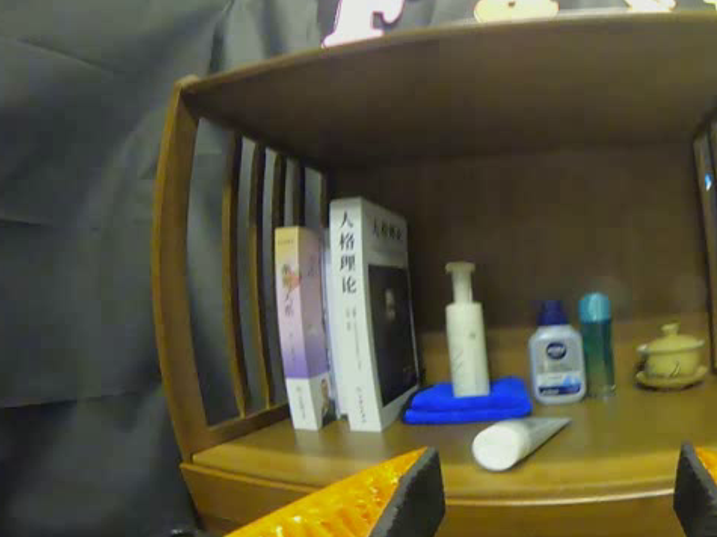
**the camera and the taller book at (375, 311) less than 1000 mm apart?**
yep

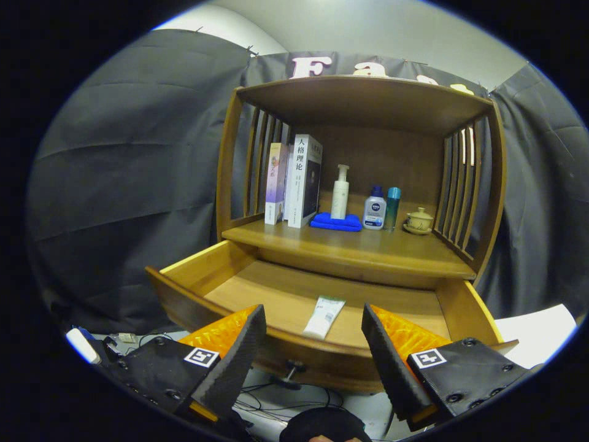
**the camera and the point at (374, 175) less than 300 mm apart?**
nope

